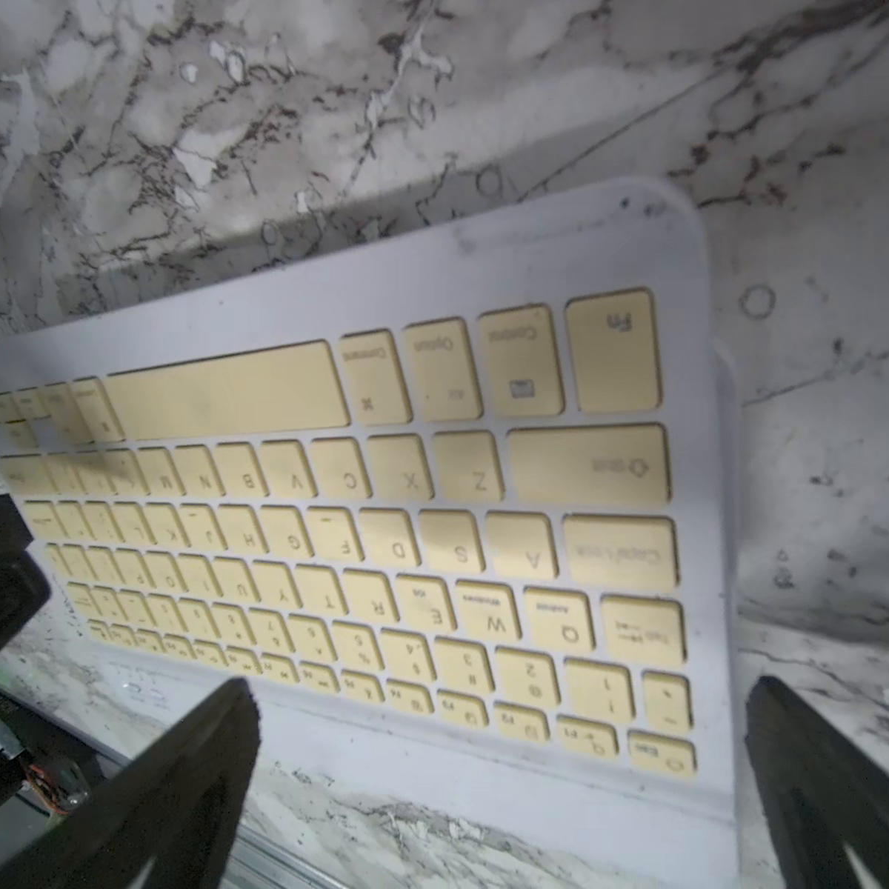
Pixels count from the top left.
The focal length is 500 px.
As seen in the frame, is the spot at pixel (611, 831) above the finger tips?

No.

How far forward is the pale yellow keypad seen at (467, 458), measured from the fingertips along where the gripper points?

The gripper's remaining advance to be level with the pale yellow keypad seen at (467, 458) is 2.6 cm.

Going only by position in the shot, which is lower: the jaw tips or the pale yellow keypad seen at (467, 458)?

In the shot, the jaw tips appear lower than the pale yellow keypad seen at (467, 458).

